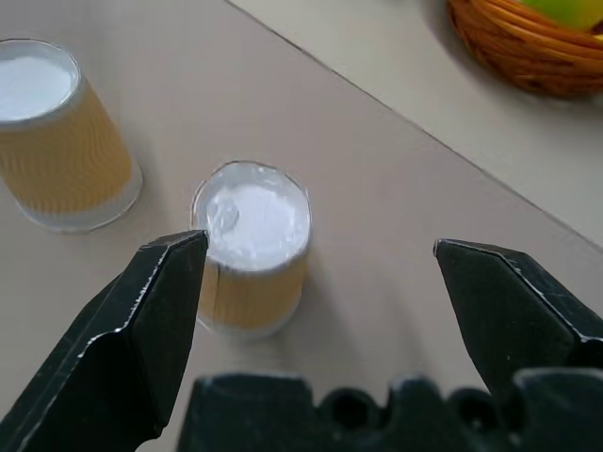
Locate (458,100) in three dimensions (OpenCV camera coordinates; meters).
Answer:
(0.149, -0.115, 0.343)

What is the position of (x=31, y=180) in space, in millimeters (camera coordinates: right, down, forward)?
(-133, -22, 183)

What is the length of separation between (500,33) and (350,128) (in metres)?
0.15

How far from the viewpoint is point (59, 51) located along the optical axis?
177 mm

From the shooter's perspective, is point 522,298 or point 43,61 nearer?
point 522,298

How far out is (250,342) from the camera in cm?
20.2

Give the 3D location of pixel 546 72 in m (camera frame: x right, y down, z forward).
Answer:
(0.217, -0.132, 0.320)

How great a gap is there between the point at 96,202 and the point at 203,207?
0.308 ft

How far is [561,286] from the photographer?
68 millimetres

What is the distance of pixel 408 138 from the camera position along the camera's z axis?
308mm

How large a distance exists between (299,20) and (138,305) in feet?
1.20

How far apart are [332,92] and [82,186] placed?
211 millimetres

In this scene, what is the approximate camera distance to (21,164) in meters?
0.17

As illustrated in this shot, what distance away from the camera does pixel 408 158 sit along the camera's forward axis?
29.7cm

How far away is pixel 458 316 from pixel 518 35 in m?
0.30

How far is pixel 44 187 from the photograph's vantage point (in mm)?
189

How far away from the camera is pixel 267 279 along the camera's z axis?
15.7 cm

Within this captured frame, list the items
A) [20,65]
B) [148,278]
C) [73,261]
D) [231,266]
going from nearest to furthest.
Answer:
[148,278] < [231,266] < [20,65] < [73,261]

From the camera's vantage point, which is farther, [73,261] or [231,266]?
[73,261]

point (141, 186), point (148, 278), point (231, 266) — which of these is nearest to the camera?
point (148, 278)

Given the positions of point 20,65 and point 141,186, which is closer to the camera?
point 20,65

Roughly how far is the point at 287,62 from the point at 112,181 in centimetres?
19.3

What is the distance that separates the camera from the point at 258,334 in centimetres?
20.3
